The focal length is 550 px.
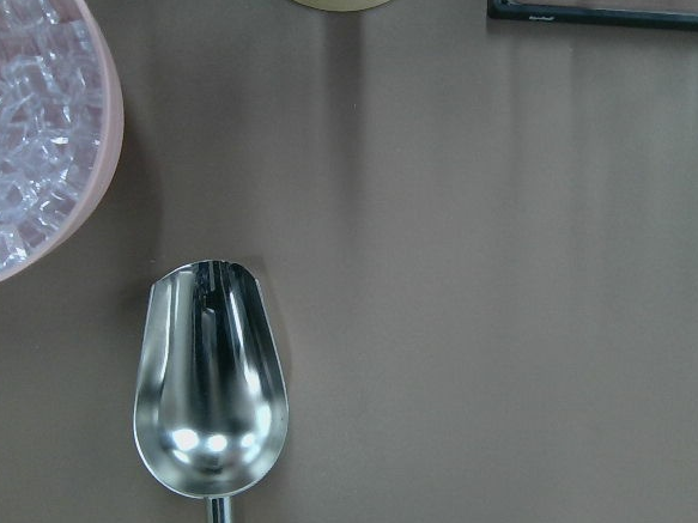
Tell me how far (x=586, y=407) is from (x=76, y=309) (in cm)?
36.0

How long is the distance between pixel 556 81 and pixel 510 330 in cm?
17.0

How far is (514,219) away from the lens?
377 mm

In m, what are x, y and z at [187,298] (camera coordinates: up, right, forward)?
(-0.024, -0.104, 0.357)

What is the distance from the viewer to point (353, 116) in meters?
0.369

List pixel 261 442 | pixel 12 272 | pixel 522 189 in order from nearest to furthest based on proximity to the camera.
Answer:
pixel 12 272, pixel 261 442, pixel 522 189

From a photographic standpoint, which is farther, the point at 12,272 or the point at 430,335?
the point at 430,335

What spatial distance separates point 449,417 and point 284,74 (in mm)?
260

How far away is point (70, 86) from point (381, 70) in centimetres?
18.9

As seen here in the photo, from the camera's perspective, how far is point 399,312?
0.381 m

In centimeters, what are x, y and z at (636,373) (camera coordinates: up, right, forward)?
(-7.9, 20.2, 38.9)

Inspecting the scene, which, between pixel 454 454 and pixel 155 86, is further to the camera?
pixel 454 454

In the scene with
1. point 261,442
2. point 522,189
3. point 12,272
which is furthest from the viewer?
point 522,189

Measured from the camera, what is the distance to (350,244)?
376mm

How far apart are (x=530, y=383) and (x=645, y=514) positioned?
13.2 centimetres

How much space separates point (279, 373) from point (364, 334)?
65 mm

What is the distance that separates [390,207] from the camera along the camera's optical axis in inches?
14.75

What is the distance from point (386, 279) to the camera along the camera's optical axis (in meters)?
0.379

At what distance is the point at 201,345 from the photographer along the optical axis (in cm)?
35.4

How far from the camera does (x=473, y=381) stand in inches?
15.23

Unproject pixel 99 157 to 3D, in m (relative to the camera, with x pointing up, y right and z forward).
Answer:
(0.051, -0.123, 0.273)

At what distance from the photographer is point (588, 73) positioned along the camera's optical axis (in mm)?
370
